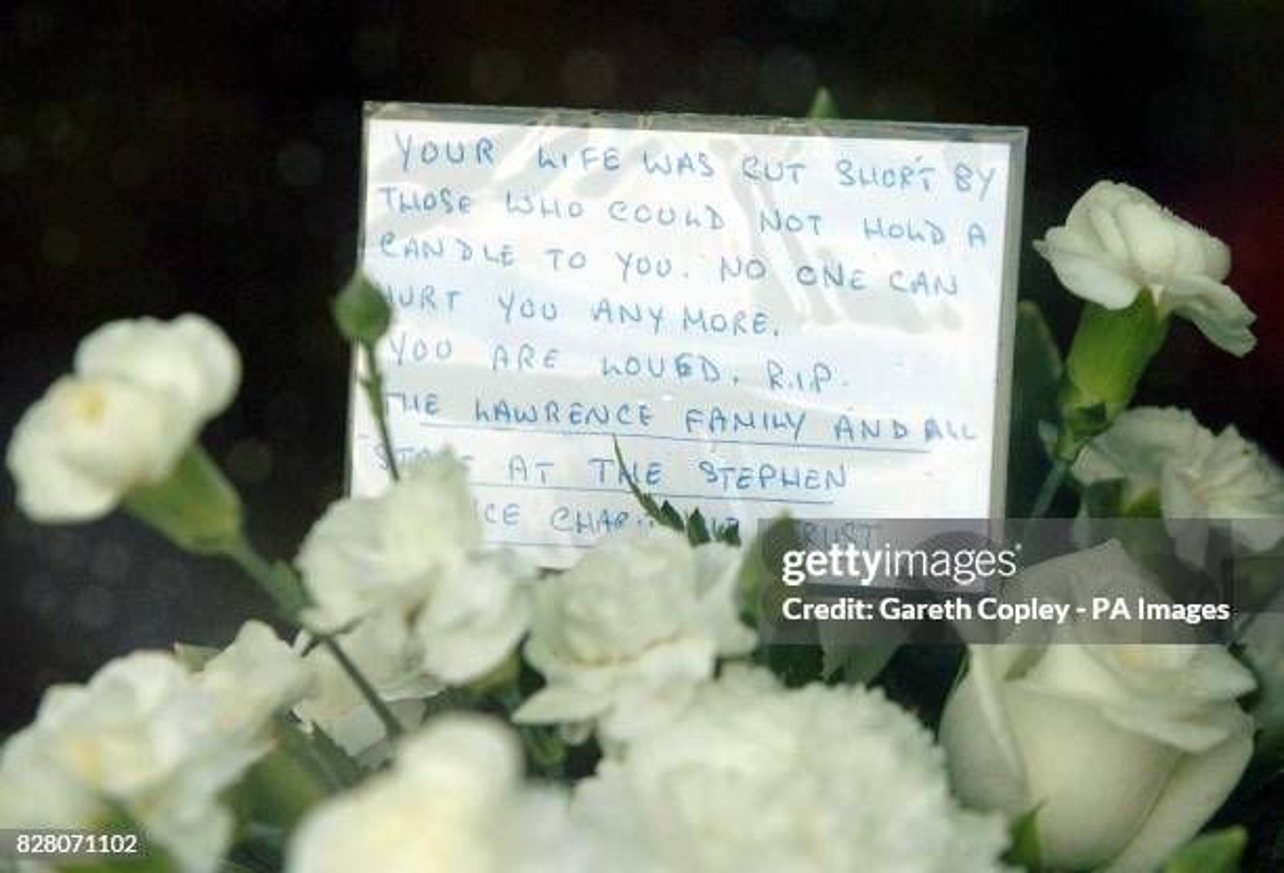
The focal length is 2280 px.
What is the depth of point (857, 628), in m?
0.391
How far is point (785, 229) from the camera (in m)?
0.432
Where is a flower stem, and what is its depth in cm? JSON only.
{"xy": [292, 609], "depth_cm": 34.7}
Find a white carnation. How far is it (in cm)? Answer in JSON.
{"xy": [632, 632], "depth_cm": 33.8}
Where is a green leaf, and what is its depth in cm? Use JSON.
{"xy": [1031, 403], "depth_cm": 44.0}
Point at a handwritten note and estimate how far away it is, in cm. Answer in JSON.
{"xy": [691, 315], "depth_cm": 43.4}
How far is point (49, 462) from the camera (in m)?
0.322
